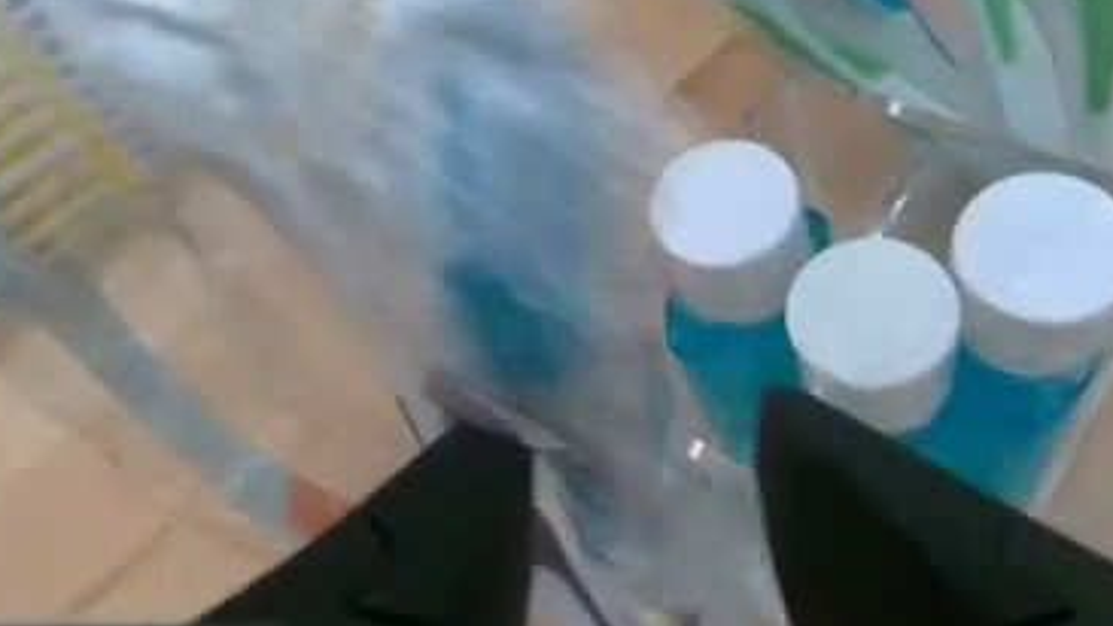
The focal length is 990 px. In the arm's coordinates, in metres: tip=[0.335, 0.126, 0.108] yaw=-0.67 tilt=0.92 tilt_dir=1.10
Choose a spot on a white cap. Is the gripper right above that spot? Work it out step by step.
White cap: pixel (877, 302)
Where the gripper would land: (741, 617)
Offset right in the image: about 0.029 m
Offset up in the image: about 0.020 m
Image right, in the arm's axes = (cos(yaw), sin(yaw)) = (cos(-0.67), sin(-0.67)) = (0.784, -0.621)
Image up, in the arm's axes = (-sin(yaw), cos(yaw)) = (0.621, 0.784)
Move = offset right * image right + offset up * image up = 0.029 * (0.784, -0.621) + 0.020 * (0.621, 0.784) = (0.035, -0.002) m
Target = tip + move = (0.335, 0.126) + (0.035, -0.002) = (0.370, 0.124) m
Distance to move = sqrt(0.035^2 + (-0.002)^2) = 0.035 m
Lined up (within 0.02 m)? 0.035 >= 0.02, so no
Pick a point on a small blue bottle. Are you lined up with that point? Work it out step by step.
Small blue bottle: pixel (734, 223)
Where the gripper would land: (741, 617)
Offset right in the image: about 0.012 m
Offset up in the image: about 0.035 m
Image right, in the arm's axes = (cos(yaw), sin(yaw)) = (cos(-0.67), sin(-0.67)) = (0.784, -0.621)
Image up, in the arm's axes = (-sin(yaw), cos(yaw)) = (0.621, 0.784)
Move = offset right * image right + offset up * image up = 0.012 * (0.784, -0.621) + 0.035 * (0.621, 0.784) = (0.031, 0.020) m
Target = tip + move = (0.335, 0.126) + (0.031, 0.020) = (0.366, 0.146) m
Distance to move = sqrt(0.031^2 + 0.020^2) = 0.037 m
Lined up (within 0.02 m)? 0.037 >= 0.02, so no
